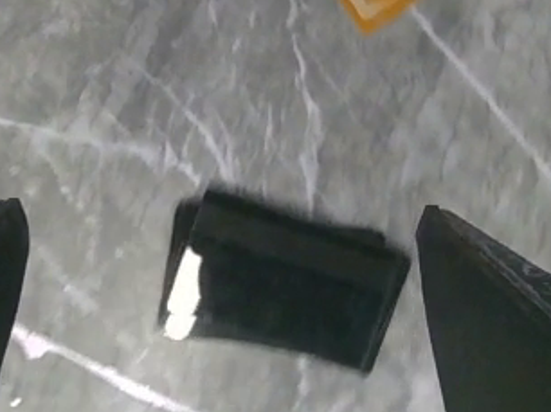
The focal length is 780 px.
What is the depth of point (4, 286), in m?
0.14
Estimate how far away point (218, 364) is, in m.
0.33
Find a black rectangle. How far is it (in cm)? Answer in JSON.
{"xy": [285, 277], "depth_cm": 32.2}
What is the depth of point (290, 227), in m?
0.32
